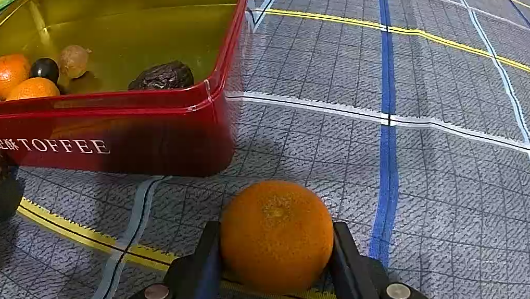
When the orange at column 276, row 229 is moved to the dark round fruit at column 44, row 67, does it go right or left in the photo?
Left.

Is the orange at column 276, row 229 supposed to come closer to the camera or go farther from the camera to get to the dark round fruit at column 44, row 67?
Farther.

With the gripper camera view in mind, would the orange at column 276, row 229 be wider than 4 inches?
No.

